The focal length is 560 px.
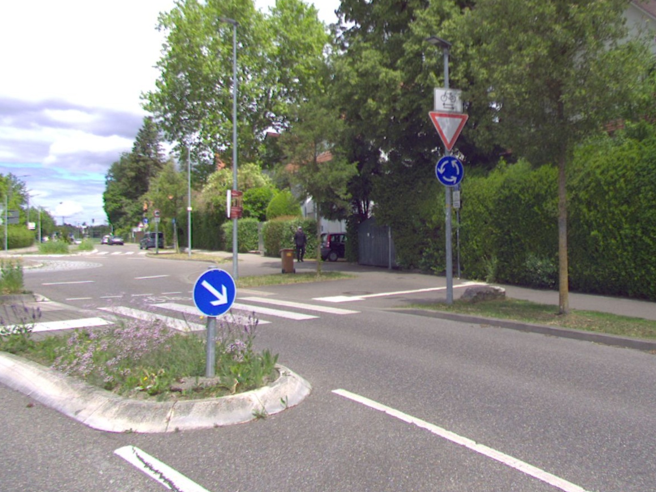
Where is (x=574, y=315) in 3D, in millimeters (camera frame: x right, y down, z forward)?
(4259, 1183, 9389)

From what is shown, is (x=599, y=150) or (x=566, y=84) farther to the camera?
(x=599, y=150)

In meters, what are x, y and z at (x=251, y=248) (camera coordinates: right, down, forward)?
(-5.20, 0.11, 40.32)

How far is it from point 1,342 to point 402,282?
11304 mm

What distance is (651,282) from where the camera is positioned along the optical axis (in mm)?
11428

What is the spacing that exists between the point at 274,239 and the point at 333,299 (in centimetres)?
2111

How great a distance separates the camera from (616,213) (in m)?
12.1

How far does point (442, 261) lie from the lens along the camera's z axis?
19.1m

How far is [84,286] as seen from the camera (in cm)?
1718

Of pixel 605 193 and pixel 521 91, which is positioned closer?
pixel 521 91

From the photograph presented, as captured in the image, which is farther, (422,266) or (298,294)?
(422,266)

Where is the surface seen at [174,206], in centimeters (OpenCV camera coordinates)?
(-1075, -277, 4192)

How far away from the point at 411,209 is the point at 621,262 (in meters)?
8.91

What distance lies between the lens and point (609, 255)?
12.4 meters

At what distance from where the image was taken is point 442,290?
49.6ft

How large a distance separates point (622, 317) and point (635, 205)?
3.51 m

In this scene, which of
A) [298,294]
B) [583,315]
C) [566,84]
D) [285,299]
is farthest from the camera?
[298,294]

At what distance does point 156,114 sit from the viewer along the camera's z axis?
53.2 m

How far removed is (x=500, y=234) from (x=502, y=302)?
433 centimetres

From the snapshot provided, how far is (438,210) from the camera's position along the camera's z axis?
18862mm

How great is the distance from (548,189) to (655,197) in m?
3.15

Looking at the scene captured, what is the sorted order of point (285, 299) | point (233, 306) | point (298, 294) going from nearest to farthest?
1. point (233, 306)
2. point (285, 299)
3. point (298, 294)

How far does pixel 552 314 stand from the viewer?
31.8 ft
